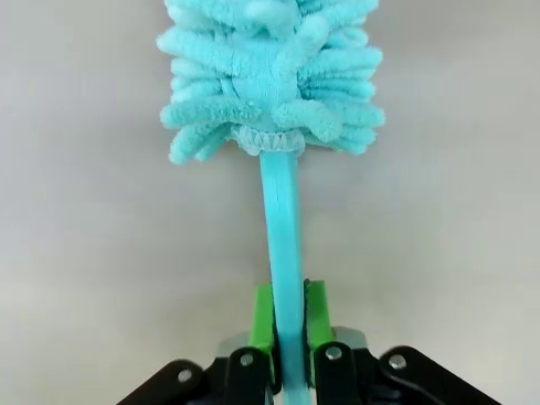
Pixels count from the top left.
Guess how far point (262, 52) is from the lens. Tell me briefly. From the viewpoint of this photo, point (262, 52) is 121 mm away.
Next, the distance between point (262, 52) and point (31, 14). Tell me briefly. The straight-line distance between point (262, 52) and point (31, 14) is 142 mm.
Is point (204, 253) out past 100 mm from the camera? Yes or no? yes
please estimate depth for point (391, 89)
Tell me briefly. Point (391, 89) has a depth from the camera of 173 mm.
Distance from camera to point (31, 14): does it exceed 100 mm? Yes or no? yes
